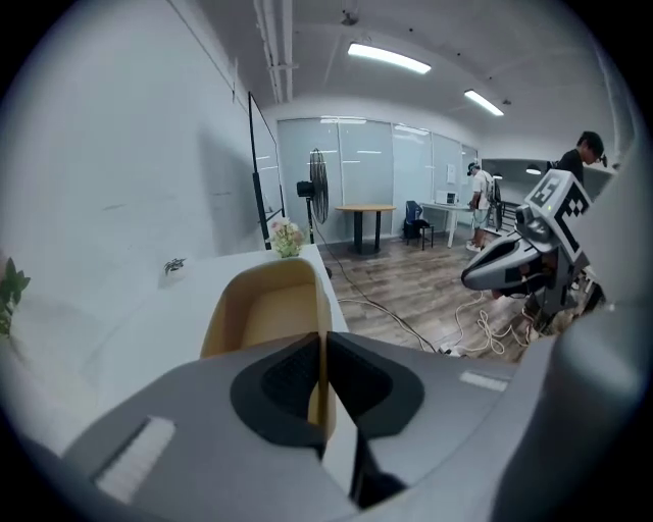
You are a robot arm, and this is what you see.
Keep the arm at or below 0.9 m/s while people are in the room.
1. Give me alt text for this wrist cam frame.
A gripper works at a white table in a bright room with glass panels, a wood-look floor and two people off to the right.
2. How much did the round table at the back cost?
Can't tell from a photo
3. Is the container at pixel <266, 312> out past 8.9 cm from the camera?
Yes
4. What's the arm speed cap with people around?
The arm is capped at 0.9 m/s while people are in the room.
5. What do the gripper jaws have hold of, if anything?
The edge of an open tan box
